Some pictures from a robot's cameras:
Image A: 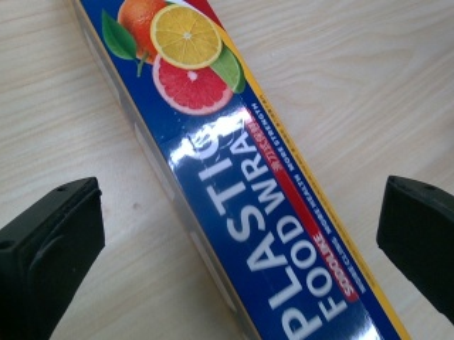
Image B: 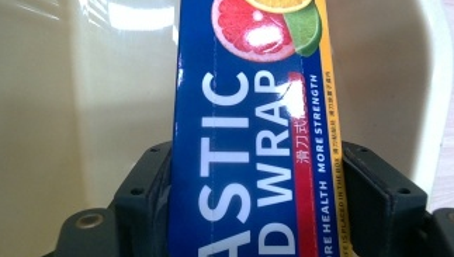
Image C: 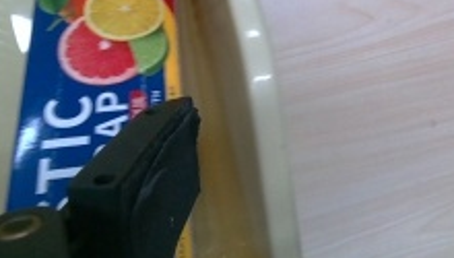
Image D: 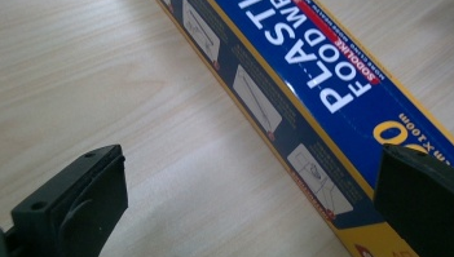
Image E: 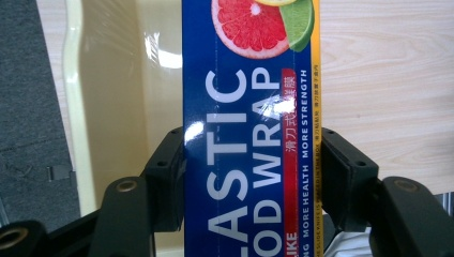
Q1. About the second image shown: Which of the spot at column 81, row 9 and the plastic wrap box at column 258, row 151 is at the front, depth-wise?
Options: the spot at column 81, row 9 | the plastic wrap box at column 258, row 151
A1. the plastic wrap box at column 258, row 151

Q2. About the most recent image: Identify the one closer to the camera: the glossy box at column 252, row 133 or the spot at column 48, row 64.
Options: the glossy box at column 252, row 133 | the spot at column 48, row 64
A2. the glossy box at column 252, row 133

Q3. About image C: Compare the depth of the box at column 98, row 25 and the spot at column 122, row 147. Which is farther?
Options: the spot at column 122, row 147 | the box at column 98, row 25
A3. the box at column 98, row 25

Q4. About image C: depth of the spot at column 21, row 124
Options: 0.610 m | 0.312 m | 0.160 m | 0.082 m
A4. 0.160 m

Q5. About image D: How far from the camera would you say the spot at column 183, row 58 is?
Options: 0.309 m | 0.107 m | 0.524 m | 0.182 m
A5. 0.182 m

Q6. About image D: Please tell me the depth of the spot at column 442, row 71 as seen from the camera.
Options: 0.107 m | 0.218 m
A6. 0.218 m

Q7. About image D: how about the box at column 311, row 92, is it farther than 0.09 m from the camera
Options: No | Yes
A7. Yes

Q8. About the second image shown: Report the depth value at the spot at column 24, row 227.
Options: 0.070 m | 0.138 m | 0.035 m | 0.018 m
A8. 0.138 m

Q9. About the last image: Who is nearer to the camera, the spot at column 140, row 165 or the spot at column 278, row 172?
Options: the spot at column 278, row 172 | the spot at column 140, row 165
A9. the spot at column 278, row 172

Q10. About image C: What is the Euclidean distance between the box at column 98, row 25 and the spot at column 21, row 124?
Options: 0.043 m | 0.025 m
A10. 0.043 m

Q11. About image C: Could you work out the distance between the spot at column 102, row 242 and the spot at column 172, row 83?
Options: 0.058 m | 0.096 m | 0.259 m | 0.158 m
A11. 0.096 m

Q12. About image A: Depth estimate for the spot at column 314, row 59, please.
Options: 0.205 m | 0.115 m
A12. 0.205 m

